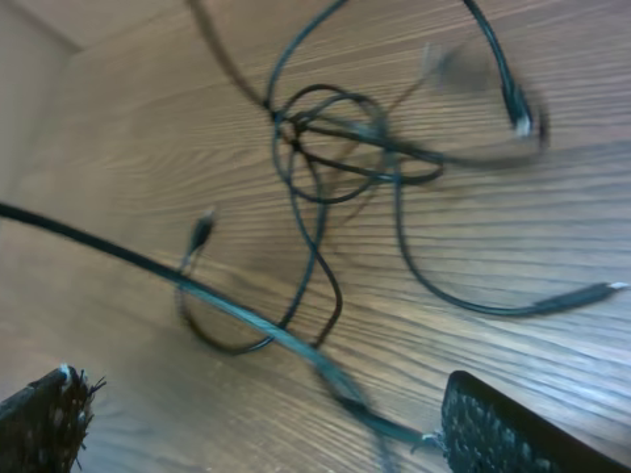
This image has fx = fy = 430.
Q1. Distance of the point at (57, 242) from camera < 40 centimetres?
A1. no

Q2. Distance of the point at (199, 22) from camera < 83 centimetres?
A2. yes

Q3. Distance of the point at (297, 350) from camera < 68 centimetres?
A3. yes

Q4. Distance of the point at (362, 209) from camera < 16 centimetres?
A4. no

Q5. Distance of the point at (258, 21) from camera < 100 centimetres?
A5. yes

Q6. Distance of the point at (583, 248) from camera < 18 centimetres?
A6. no

